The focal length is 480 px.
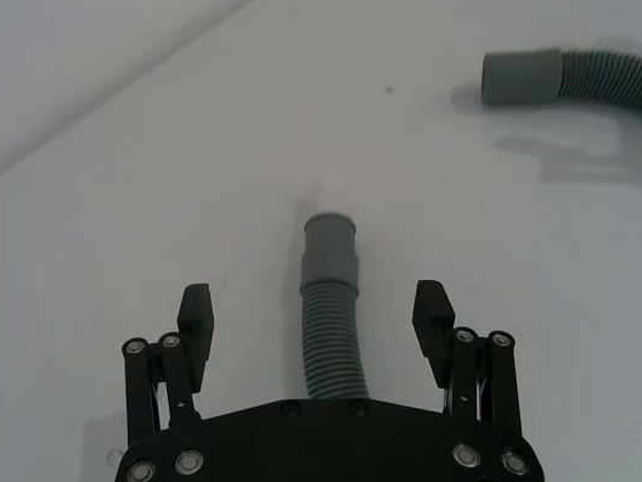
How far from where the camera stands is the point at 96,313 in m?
0.253

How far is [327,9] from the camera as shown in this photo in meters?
0.420

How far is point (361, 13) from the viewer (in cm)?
41.3

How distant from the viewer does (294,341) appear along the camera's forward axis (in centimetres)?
23.4

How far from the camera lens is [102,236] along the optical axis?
11.17 inches

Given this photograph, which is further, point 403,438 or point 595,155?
point 595,155

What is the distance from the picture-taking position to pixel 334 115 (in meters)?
0.337

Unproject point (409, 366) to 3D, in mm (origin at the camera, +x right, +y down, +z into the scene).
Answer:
(41, 59, 225)

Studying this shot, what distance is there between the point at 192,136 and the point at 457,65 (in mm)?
205

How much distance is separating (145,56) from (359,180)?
0.728 feet

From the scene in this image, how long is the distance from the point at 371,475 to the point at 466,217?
207 mm

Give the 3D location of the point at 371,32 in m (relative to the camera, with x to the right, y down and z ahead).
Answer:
(0.041, -0.172, 0.396)

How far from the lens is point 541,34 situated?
38.5 cm

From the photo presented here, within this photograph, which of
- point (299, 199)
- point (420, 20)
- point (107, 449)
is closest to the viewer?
point (107, 449)

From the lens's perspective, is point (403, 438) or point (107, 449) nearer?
point (403, 438)

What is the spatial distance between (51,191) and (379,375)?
0.800 ft

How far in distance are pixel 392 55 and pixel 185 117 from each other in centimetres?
16.6

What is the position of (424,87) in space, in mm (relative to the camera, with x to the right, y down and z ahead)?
(75, -112, 352)

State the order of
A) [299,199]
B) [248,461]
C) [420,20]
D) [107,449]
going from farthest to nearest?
[420,20], [299,199], [107,449], [248,461]

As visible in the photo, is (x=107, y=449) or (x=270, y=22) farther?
(x=270, y=22)

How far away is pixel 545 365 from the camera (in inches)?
8.79

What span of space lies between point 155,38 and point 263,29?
9.1 cm

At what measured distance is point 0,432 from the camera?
216mm
